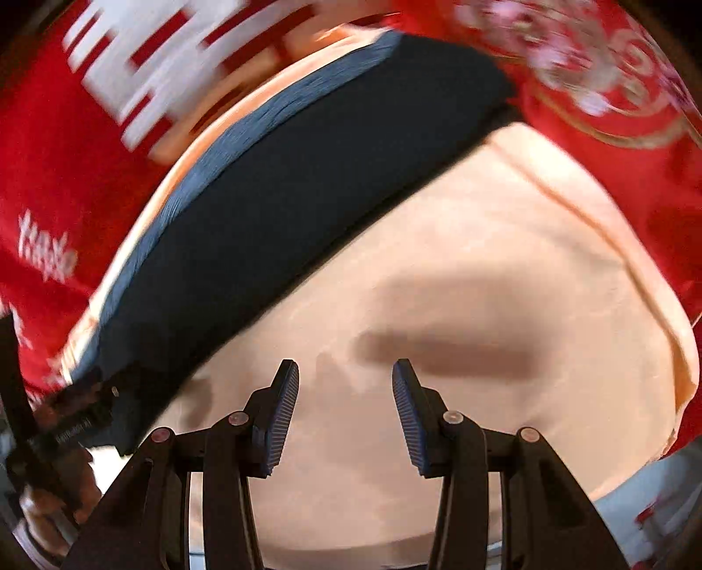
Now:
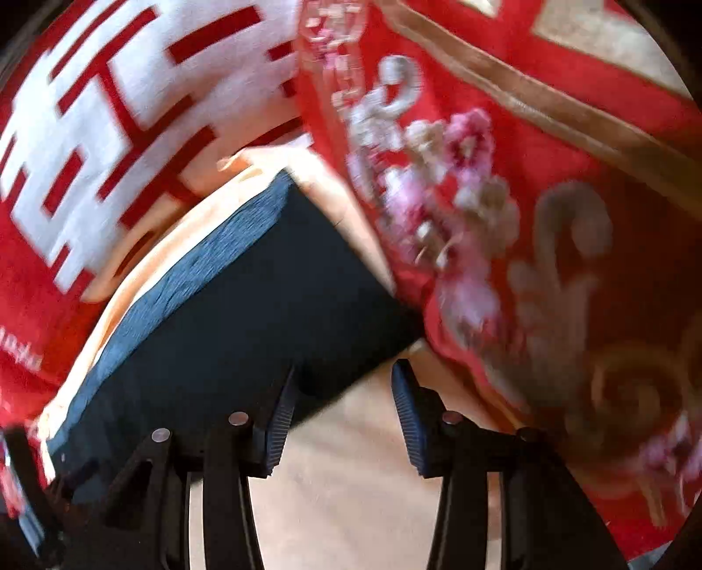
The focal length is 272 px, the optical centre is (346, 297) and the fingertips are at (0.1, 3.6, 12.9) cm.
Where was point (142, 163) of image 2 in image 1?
[253, 20]
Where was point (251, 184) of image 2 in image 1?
[350, 47]
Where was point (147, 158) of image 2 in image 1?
[259, 16]
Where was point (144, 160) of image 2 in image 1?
[256, 18]
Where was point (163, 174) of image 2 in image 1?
[270, 31]
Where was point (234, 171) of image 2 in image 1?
[330, 41]
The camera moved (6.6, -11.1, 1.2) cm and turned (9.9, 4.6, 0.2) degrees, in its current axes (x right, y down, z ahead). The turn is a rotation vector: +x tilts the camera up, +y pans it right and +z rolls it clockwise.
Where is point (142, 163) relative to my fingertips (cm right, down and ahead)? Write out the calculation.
Same point in image 1: (253, 20)
Lens distortion: too large to triangulate
Depth ≈ 14.9 cm
Right of the camera ≈ -16.1 cm
Down from the camera ≈ -10.6 cm
Offset = (right, down, depth) - fingertips = (-16.1, -10.6, 14.9) - (0.1, 3.6, 12.9) = (-16.2, -14.2, 2.0) cm
Would the fingertips close on that exact spot? no
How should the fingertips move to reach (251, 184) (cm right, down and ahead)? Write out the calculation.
Same point in image 1: (350, 47)
Lens distortion: too large to triangulate
Depth ≈ 20.1 cm
Right of the camera ≈ -7.8 cm
Down from the camera ≈ -9.4 cm
Offset = (right, down, depth) - fingertips = (-7.8, -9.4, 20.1) - (0.1, 3.6, 12.9) = (-7.9, -13.0, 7.2) cm
Would the fingertips close on that exact spot? no
